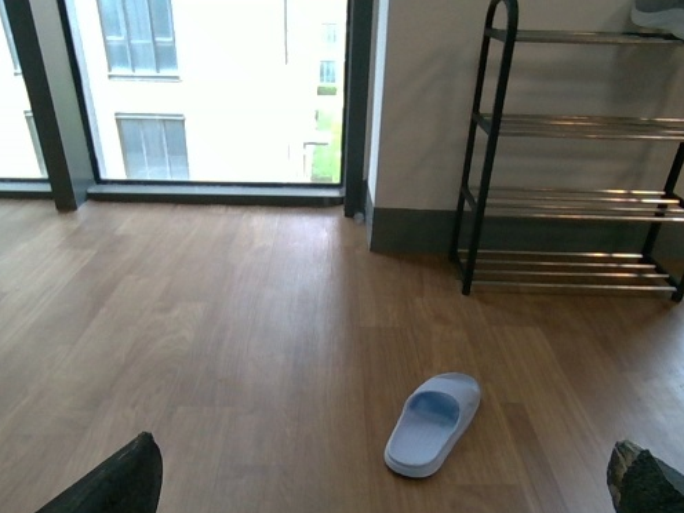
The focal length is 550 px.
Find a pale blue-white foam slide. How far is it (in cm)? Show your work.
Position in the image: (439, 411)
Edges: (404, 405), (457, 440)
Size in the image = √((457 - 404)² + (440 - 405)²) = 64 px
Physical size ≈ 9.5 cm
Depth = focal length × physical size / size in the image = 550 × 9.5 / 64 = 81.6 cm
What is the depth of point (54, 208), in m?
1.668
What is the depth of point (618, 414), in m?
0.872
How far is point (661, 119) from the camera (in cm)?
120.7
